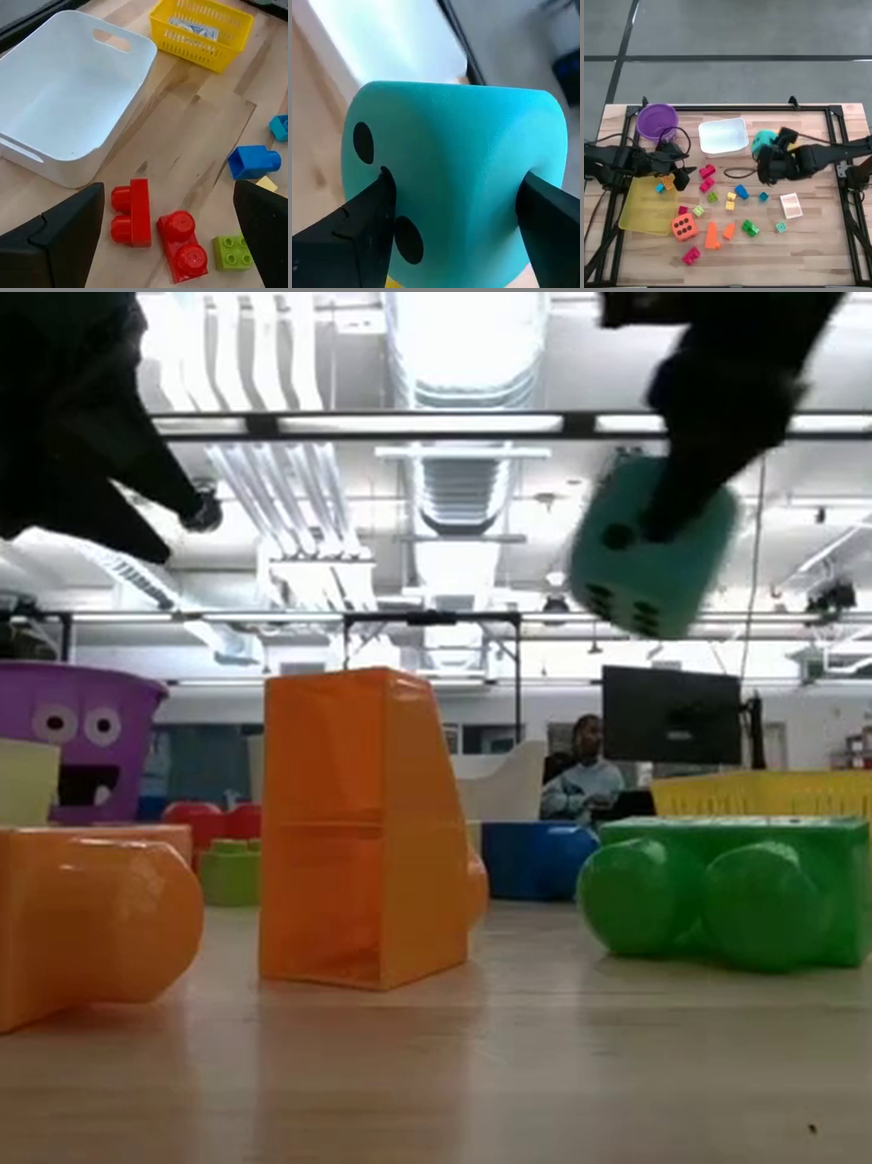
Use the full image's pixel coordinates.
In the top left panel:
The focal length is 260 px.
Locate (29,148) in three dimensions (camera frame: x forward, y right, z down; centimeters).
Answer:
(22.5, -10.0, 0.4)

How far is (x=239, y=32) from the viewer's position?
0.448 m

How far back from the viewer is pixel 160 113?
36.7 centimetres

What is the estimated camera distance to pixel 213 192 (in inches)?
12.22

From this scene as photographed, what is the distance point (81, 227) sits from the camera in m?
0.079

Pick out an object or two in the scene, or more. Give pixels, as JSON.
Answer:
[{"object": "yellow basket", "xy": [202, 32]}]

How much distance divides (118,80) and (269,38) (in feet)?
1.089

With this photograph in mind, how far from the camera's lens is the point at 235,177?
1.040 feet

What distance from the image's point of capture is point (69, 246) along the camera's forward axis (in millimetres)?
71

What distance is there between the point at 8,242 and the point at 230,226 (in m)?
0.273

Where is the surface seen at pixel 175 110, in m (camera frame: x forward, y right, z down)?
(0.373, 0.045, -0.049)

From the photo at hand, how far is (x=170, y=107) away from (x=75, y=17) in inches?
6.81

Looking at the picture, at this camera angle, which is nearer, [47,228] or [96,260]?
[47,228]

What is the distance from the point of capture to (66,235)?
0.227 feet

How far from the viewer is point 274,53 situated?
48.2 cm

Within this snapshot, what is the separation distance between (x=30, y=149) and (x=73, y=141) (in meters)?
0.095

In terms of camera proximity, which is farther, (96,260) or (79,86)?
(79,86)

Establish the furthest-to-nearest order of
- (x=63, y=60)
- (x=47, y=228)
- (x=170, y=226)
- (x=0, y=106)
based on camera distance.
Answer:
(x=63, y=60) → (x=0, y=106) → (x=170, y=226) → (x=47, y=228)
